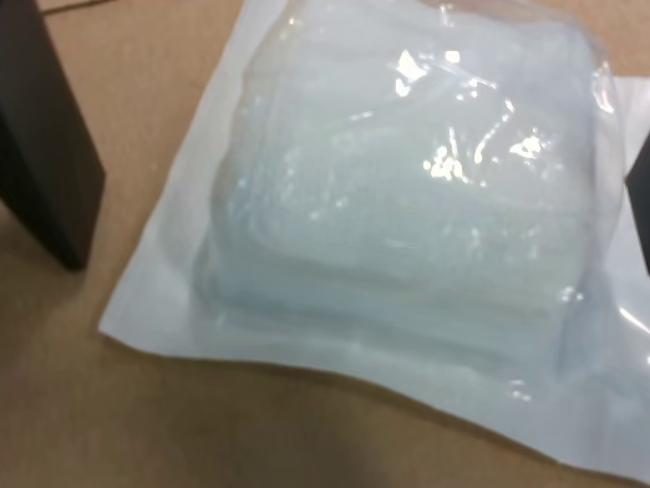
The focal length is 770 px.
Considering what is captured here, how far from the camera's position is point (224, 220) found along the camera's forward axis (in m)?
0.100

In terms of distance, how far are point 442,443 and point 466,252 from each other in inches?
1.21

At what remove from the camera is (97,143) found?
128 mm

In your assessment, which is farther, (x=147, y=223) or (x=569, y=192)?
(x=147, y=223)

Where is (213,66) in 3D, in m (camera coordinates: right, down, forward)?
(-0.020, -0.032, 0.139)

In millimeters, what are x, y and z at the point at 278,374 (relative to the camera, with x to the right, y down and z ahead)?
(-7, 19, 112)

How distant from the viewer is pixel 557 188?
10.0cm

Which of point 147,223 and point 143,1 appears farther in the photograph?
point 143,1

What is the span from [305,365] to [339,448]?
0.50 inches

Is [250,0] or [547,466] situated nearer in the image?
[547,466]

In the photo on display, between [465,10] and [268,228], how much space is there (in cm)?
4.5

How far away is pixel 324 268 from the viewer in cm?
9.8

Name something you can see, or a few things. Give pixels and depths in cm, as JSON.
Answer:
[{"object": "cotton packet", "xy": [411, 203], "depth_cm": 9.7}]

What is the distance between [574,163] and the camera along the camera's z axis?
103 mm

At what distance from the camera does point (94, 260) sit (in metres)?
0.117

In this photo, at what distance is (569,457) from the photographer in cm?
11.0

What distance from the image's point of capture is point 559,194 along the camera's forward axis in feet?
0.328
